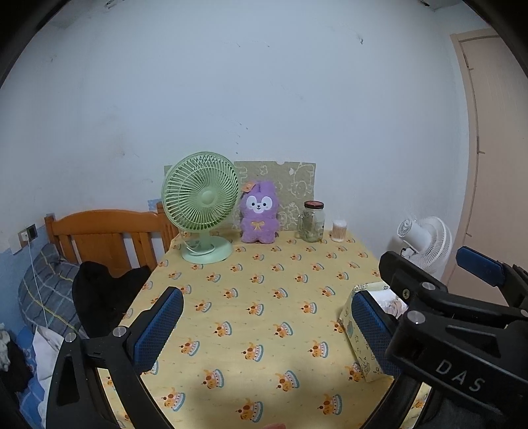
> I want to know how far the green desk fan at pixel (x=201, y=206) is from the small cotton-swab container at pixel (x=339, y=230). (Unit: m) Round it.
Just about 0.49 meters.
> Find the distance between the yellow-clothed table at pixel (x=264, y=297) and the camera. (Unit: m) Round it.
I'd estimate 0.45 meters.
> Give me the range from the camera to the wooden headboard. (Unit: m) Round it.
About 0.73 meters.
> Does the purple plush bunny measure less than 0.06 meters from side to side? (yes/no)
no
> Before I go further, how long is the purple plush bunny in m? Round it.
Probably 0.22 meters.
